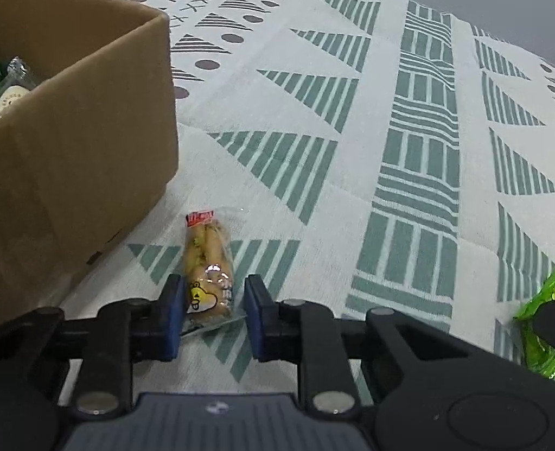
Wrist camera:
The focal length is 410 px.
Relative to the camera, point <553, 275> sits at a depth of 6.7 inches.
As for the open brown cardboard box near <14, 206> and the tabletop near <410, 152>, the farther away is the tabletop.
From the lens, point <249, 360> is about 5.9 inches away.
